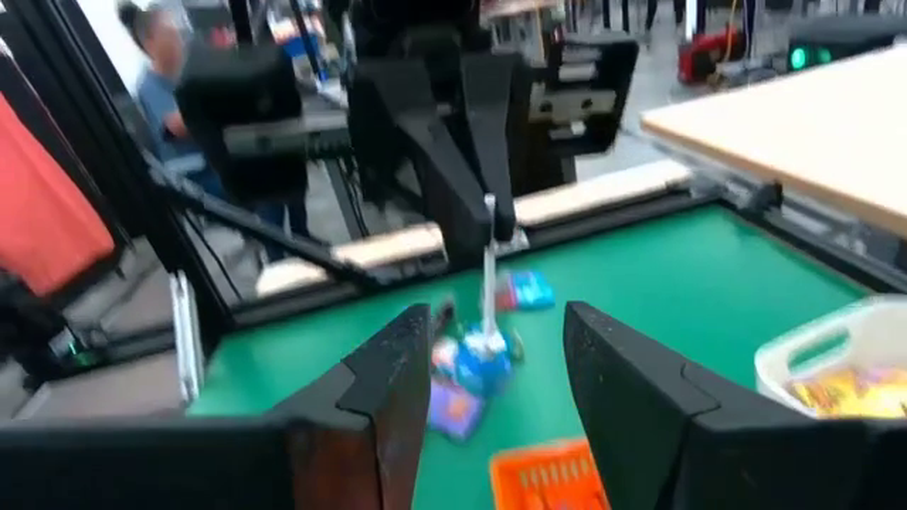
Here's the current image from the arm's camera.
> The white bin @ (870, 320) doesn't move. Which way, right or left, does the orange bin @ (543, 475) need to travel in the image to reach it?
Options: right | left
right
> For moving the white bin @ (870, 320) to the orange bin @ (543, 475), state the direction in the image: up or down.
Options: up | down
down
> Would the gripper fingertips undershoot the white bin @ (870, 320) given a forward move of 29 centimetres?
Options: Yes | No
No
